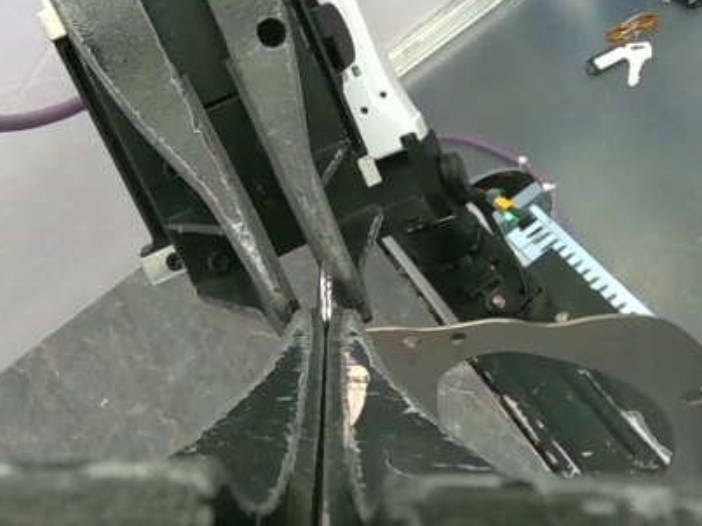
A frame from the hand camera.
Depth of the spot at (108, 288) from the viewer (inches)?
The depth is 35.9in.
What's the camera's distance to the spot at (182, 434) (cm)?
Looks like 71.3cm.
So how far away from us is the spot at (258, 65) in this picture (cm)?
About 18.8cm.
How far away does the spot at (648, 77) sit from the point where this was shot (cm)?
Approximately 70.1cm.
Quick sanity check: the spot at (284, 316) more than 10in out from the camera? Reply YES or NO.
NO.
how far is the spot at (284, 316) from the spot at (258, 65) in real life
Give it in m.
Around 0.067m, point to point.
